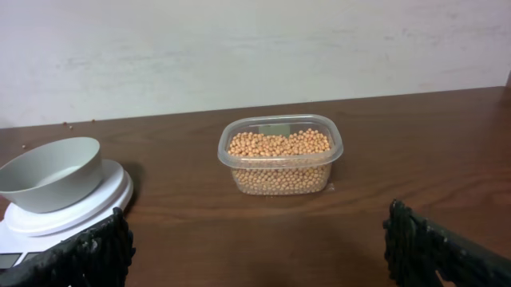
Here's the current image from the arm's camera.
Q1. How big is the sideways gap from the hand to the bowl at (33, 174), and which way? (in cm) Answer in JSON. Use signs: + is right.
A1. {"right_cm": -30.5}

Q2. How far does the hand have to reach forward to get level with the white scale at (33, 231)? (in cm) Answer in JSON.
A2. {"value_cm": 14.9}

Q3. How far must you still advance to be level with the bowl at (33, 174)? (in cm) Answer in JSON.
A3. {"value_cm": 22.9}

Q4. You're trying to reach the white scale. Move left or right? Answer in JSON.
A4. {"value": "left"}

